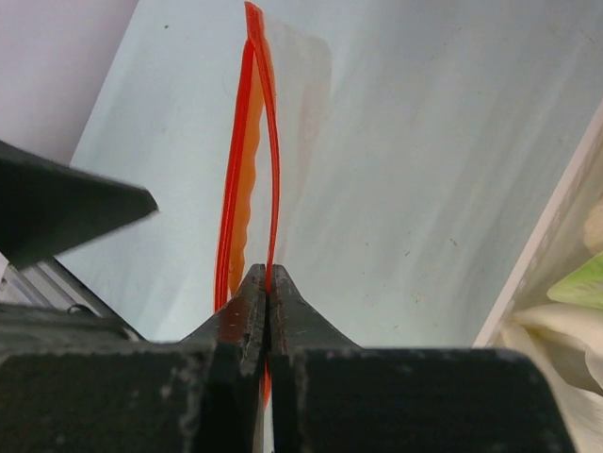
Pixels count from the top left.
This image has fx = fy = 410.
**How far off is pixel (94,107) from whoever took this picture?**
0.598 metres

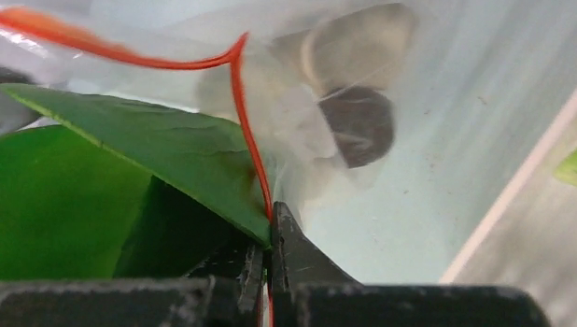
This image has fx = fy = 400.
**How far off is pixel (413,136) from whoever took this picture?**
0.312 metres

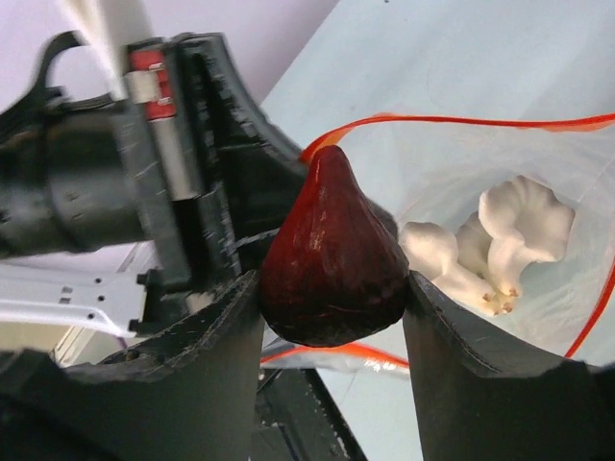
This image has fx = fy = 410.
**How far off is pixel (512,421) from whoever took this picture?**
0.053 metres

